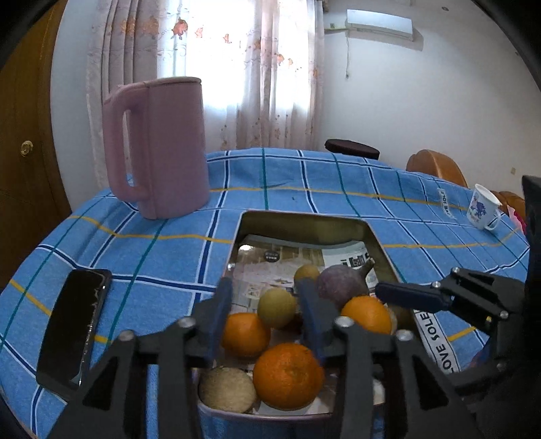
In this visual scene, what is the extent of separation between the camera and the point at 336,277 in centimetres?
15.0

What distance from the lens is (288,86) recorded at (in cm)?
151.6

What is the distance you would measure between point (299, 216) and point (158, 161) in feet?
0.672

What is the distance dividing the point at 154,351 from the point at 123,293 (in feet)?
0.491

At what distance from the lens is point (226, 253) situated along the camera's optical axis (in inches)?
9.17

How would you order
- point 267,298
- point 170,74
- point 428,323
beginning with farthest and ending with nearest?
1. point 170,74
2. point 428,323
3. point 267,298

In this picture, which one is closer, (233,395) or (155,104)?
(233,395)

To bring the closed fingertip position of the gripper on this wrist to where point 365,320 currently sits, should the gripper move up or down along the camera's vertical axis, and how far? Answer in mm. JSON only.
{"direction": "down", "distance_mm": 20}

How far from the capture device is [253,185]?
38.7 centimetres

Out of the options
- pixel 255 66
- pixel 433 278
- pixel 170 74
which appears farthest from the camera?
pixel 255 66

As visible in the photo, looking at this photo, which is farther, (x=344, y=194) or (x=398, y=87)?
(x=398, y=87)

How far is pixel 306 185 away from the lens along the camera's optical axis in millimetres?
383

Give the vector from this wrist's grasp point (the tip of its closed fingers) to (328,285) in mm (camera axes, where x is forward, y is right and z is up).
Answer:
(19, 49, -7)

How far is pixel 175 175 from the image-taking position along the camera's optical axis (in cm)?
27.5

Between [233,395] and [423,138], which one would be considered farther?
[423,138]

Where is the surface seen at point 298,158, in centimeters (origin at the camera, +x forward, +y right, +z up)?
(40.3, 6.9, 15.0)

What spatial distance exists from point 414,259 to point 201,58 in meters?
1.196

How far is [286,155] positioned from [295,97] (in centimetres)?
176.9

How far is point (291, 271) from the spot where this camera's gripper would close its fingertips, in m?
0.090

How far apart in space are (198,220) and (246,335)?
0.206m

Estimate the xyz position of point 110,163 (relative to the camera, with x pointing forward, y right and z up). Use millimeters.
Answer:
(189, -187, 81)

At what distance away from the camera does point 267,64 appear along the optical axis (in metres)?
1.125

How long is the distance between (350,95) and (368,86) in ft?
0.880

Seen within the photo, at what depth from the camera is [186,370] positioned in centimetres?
5.4

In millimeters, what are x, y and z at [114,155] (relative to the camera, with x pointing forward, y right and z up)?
(186, -179, 90)

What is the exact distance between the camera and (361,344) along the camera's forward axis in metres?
0.063

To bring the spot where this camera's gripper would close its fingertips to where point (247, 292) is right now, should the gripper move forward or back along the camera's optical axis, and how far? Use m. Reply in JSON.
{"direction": "forward", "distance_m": 0.060}
